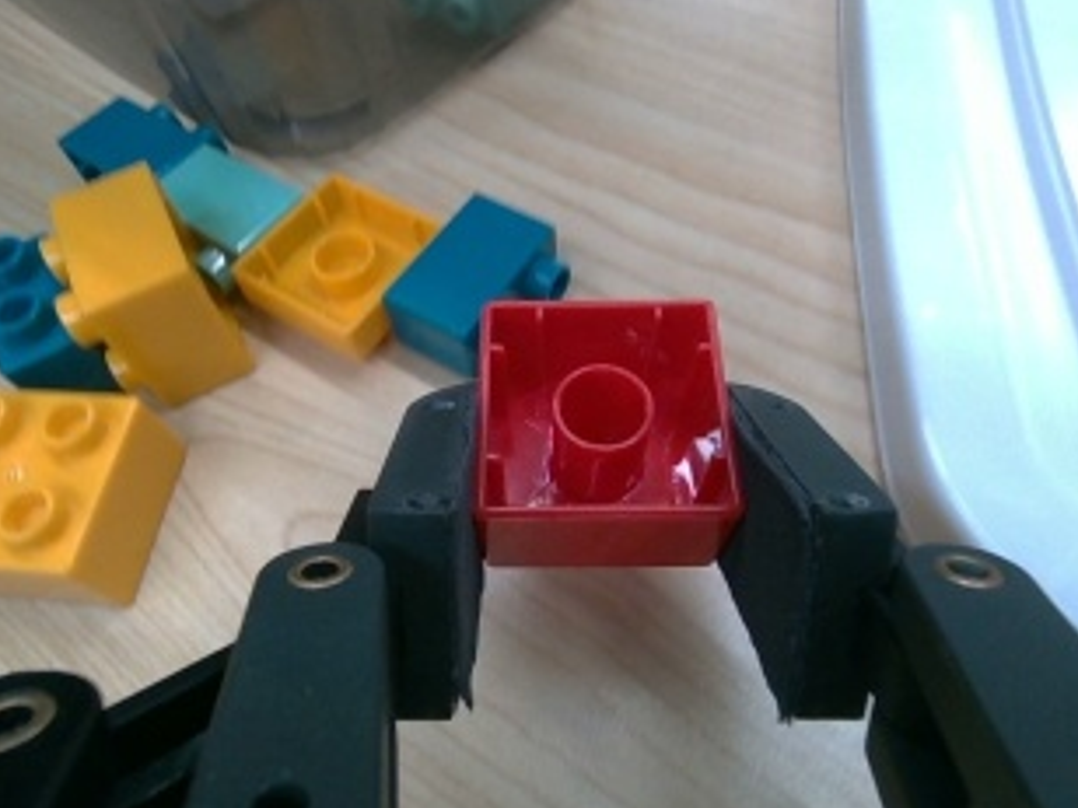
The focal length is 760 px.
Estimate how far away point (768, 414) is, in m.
0.09
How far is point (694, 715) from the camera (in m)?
0.12
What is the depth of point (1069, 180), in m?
0.15
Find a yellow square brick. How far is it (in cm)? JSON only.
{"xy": [29, 515], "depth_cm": 12.1}
